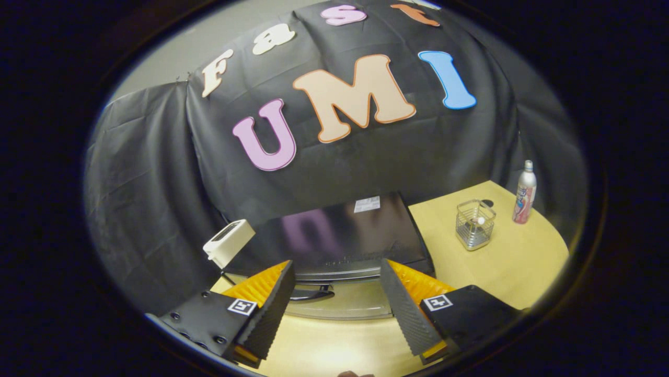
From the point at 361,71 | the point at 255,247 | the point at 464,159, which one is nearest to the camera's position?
the point at 255,247

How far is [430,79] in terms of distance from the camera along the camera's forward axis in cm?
41.1

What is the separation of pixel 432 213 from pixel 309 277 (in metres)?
0.47

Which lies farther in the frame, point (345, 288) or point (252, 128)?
point (252, 128)

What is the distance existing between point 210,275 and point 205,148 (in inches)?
31.02

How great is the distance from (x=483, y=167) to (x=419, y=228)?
446 millimetres

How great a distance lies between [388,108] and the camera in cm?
50.2

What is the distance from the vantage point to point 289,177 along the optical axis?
2.276ft

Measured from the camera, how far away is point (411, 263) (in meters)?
0.15

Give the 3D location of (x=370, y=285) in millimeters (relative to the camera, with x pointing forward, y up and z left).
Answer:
(161, -113, -35)

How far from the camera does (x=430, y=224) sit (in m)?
0.45

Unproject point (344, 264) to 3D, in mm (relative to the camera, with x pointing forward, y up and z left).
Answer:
(180, -90, -6)

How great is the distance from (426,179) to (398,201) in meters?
0.40

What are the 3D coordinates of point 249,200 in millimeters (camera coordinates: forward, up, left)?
(786, -28, 450)

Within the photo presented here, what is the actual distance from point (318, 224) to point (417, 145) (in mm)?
484

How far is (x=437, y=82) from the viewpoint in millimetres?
409

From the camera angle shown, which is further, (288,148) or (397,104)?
(288,148)

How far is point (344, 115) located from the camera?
53.6cm

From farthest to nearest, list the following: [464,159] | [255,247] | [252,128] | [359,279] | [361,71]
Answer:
[252,128] → [464,159] → [361,71] → [255,247] → [359,279]

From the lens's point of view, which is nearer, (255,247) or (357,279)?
(357,279)

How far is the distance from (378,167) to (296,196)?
37.1 centimetres

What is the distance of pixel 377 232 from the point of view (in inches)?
8.65

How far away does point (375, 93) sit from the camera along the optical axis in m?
0.48
